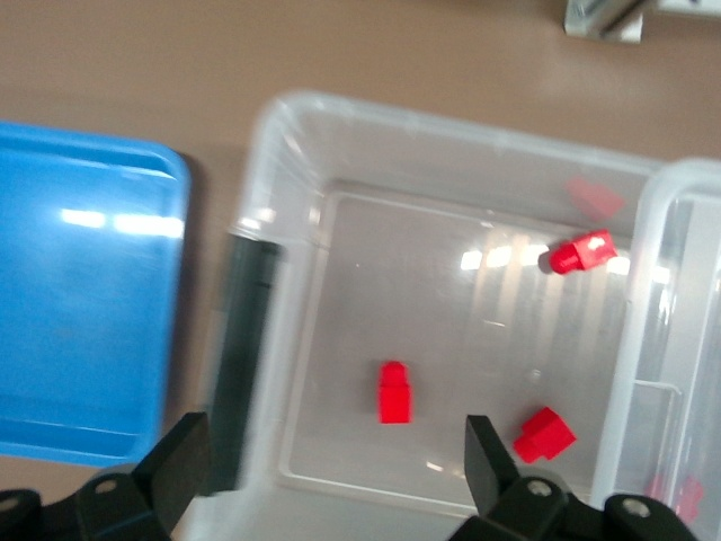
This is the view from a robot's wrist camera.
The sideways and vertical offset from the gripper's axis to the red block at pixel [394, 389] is 40 mm right and 72 mm down.
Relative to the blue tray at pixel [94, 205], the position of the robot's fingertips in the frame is lower.
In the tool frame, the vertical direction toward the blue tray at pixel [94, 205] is up.
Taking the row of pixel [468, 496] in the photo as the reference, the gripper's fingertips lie above it.
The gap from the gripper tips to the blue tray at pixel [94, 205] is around 423 mm.
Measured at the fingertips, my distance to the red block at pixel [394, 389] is 269 mm.
